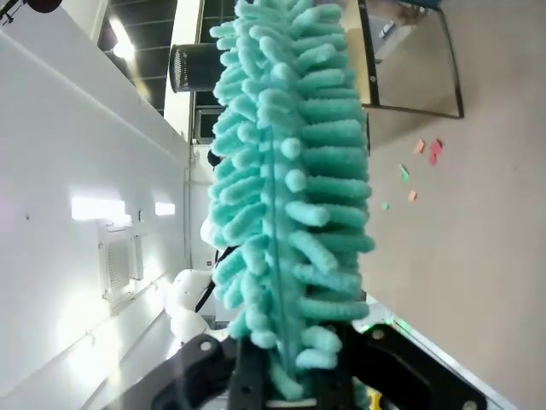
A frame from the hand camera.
What's the range from the camera to point (427,233)?
A: 0.50 meters
B: 0.29 meters
C: 0.88 meters
=> A
how far away is point (402,250) from the camera in this shot
A: 0.60 meters
B: 0.42 meters
=> A
dist point (396,130) to point (402,250)?
A: 0.12 meters
B: 0.55 meters
C: 0.26 meters
D: 0.06 meters
=> C
Depth reading at point (180,196)?
A: 5.34 meters
B: 8.48 meters
=> A
